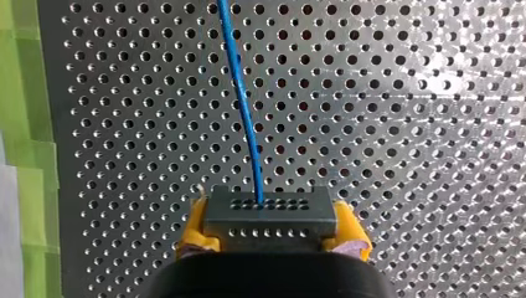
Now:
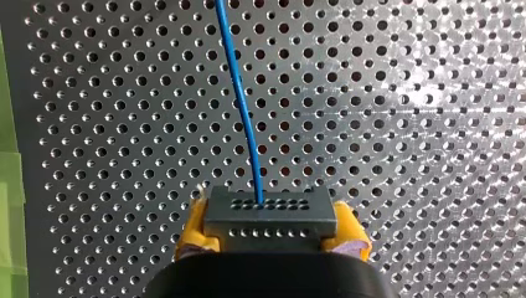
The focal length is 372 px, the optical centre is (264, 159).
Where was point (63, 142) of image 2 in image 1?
[95, 134]
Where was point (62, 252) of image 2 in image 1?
[91, 235]
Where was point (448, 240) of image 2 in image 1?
[454, 243]
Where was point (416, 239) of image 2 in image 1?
[423, 240]
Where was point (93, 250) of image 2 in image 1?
[120, 234]
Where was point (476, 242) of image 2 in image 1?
[481, 247]
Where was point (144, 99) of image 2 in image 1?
[171, 98]
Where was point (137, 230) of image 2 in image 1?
[160, 218]
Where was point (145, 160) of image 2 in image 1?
[170, 155]
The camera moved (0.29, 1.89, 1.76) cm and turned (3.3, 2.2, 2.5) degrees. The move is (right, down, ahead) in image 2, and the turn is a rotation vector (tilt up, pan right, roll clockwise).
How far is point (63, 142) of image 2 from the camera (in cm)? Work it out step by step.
Match in image 1: (95, 134)
Lens distortion: small
With the camera's turn undone = (95, 134) rotated by (-3.3, -2.2, -2.5) degrees = (77, 163)
Shift in y = 163 - 142 = 21 px
Pixels from centre = 163 - 159 = 4 px
Depth = (focal length · move down - pixels from centre · move ahead) / shift = (372 · 1.89 - 4 · 1.76) / 21 = (703.08 - 7.04) / 21 = 696.04 / 21 = 33.1 cm
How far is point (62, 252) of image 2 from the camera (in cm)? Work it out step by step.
Match in image 1: (91, 235)
Lens distortion: small
With the camera's turn undone = (91, 235) rotated by (-3.3, -2.2, -2.5) degrees = (75, 267)
Shift in y = 267 - 252 = 15 px
Pixels from centre = 267 - 159 = 108 px
Depth = (focal length · move down - pixels from centre · move ahead) / shift = (372 · 1.89 - 108 · 1.76) / 15 = (703.08 - 190.08) / 15 = 513 / 15 = 34.2 cm
